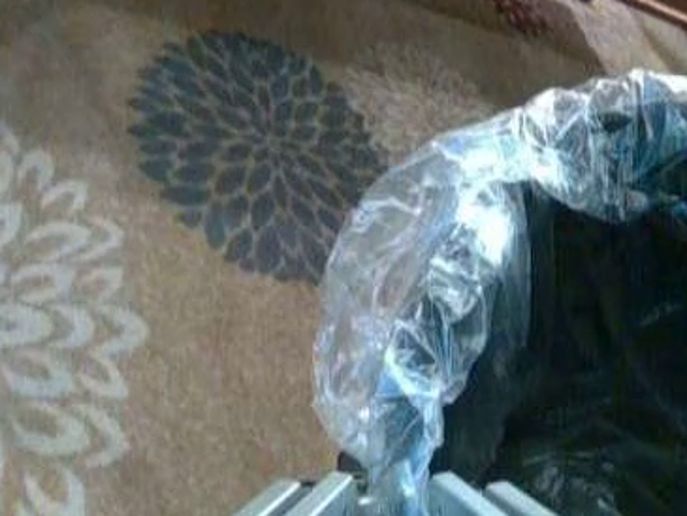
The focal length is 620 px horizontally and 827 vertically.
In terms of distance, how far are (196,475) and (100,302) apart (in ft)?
0.542

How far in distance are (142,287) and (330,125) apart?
37.2 cm

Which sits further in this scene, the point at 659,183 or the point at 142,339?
the point at 142,339

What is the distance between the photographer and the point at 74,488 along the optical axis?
1.679 ft

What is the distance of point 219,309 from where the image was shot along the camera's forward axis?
0.663m

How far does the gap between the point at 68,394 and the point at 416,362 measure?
1.555 feet

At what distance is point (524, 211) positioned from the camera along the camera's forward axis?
20.0 cm

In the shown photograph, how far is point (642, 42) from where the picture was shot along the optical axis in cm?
168.5

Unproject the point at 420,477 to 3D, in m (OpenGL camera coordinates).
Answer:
(0.020, -0.042, -0.157)

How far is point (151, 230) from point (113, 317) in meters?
0.099

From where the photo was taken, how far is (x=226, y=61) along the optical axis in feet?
2.894

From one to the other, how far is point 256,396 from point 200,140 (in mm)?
281

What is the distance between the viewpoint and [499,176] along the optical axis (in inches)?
7.55

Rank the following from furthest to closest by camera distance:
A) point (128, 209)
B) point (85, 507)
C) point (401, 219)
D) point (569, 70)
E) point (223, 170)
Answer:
point (569, 70) → point (223, 170) → point (128, 209) → point (85, 507) → point (401, 219)

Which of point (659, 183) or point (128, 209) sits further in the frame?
point (128, 209)

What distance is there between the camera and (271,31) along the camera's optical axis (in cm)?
96.3

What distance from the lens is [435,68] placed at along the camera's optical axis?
1.123 m

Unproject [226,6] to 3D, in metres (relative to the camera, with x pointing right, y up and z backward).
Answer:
(-0.181, 0.294, -0.949)

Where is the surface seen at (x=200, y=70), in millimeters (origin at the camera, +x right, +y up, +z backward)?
(-198, 195, -844)

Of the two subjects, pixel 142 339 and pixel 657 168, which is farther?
pixel 142 339

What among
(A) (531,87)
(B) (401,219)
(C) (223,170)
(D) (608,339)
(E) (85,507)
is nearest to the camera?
(B) (401,219)

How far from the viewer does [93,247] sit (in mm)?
636
